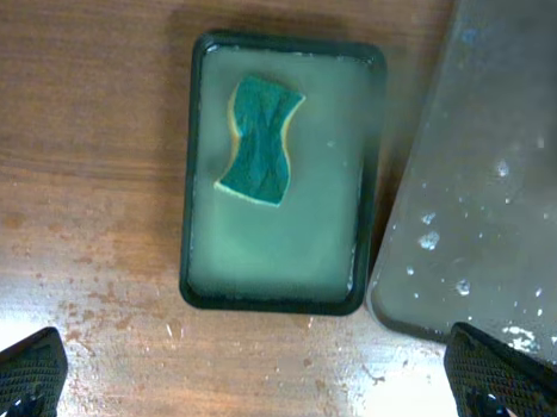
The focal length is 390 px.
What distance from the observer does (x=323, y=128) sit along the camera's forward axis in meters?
0.41

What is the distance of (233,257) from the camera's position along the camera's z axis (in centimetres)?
41.6

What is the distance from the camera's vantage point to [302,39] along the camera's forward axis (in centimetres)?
39.6

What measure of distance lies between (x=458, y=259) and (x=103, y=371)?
413 millimetres

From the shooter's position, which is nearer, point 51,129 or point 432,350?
point 51,129

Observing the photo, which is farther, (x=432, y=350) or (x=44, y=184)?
(x=432, y=350)

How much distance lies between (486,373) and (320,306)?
0.35m

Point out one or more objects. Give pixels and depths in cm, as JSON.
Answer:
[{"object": "tray", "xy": [521, 174], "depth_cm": 44.2}, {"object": "green basin", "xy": [276, 257], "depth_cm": 42.1}]

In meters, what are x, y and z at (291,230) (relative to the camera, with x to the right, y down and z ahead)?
(0.014, 0.024, 0.420)

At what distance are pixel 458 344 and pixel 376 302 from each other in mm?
356

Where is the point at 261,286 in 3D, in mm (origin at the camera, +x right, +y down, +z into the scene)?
(-19, 85, 421)

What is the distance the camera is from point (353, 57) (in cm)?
41.0

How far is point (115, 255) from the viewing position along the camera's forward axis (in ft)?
1.33

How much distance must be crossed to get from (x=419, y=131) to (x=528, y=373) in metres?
0.39

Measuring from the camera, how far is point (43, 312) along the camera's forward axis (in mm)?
401

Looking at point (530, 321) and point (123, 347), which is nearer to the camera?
point (123, 347)

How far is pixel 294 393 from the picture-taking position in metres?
0.44

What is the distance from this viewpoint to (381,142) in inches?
16.68
